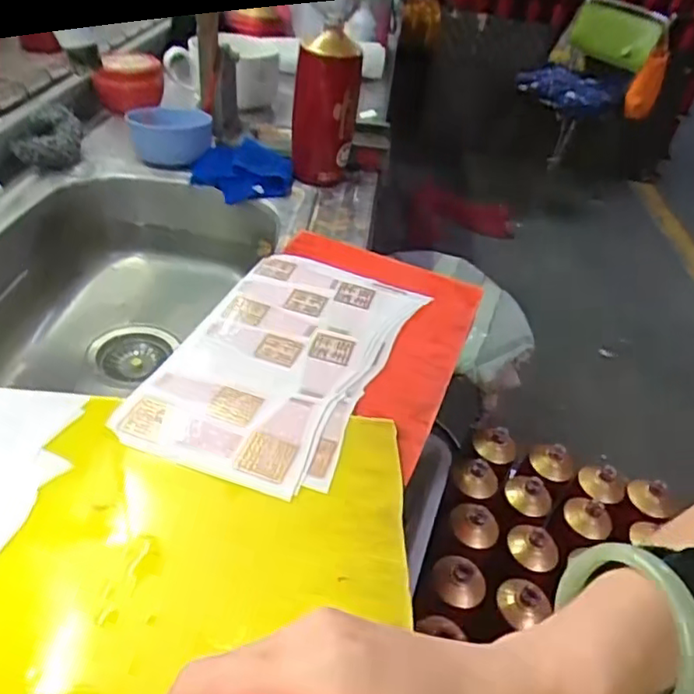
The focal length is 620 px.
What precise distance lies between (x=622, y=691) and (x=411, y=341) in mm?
380

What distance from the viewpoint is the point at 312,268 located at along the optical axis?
64.6 cm

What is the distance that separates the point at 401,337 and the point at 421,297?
0.254 ft

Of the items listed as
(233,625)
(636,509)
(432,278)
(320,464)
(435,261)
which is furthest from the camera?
(435,261)

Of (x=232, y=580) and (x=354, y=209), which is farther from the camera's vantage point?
(x=354, y=209)

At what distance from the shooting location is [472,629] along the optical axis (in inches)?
32.83

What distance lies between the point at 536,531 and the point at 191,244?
0.650 m

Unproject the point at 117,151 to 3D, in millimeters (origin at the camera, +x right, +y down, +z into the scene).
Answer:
(-309, -264, 835)

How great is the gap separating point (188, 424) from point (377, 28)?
1083 millimetres

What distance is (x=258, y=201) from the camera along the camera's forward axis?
783 mm

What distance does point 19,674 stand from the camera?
31.7 cm

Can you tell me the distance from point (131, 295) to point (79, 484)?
390 millimetres

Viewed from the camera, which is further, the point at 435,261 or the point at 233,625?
the point at 435,261

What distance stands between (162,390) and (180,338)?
27.0 cm

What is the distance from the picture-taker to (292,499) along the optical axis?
41.4 cm

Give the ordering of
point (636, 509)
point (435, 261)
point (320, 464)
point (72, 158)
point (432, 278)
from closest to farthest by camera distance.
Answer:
1. point (320, 464)
2. point (432, 278)
3. point (72, 158)
4. point (636, 509)
5. point (435, 261)

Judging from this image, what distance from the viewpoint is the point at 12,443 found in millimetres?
445

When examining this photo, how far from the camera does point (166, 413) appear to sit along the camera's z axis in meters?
0.459

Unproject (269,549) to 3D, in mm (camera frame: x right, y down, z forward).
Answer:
(-48, 125, 383)

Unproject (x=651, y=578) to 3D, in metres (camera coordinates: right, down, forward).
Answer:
(0.131, 0.100, 0.267)

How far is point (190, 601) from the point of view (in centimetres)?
35.8

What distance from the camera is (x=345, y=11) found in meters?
1.289

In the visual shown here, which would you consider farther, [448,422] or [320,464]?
[448,422]
